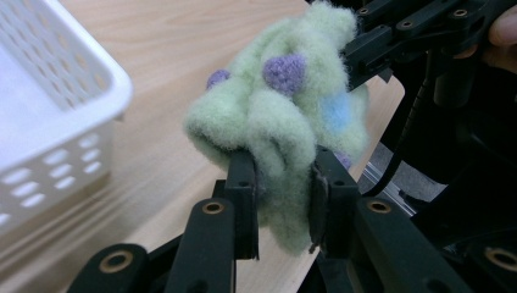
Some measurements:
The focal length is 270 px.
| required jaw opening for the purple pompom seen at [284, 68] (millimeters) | 14 |
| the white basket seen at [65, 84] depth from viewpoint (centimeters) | 15 |
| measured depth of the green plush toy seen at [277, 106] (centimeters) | 9 |
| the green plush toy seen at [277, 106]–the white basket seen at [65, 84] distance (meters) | 0.14 |
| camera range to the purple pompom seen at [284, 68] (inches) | 4 |
